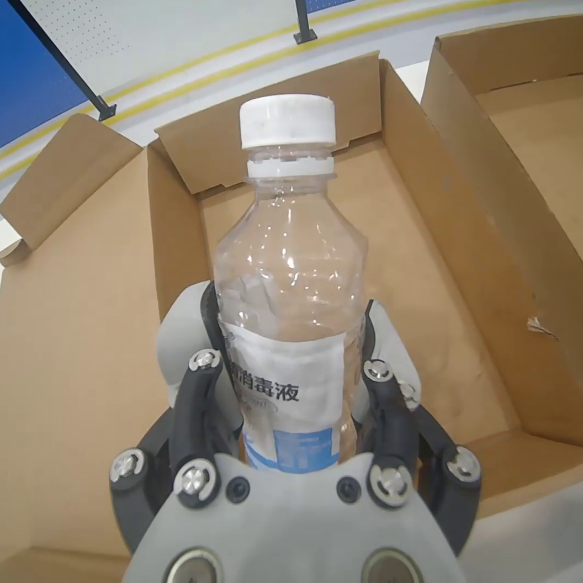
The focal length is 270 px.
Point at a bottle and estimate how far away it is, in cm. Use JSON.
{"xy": [290, 266], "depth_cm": 9.0}
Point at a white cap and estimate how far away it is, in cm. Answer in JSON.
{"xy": [273, 120], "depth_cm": 8.4}
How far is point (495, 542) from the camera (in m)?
0.156
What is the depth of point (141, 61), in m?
1.625
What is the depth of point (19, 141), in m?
1.853
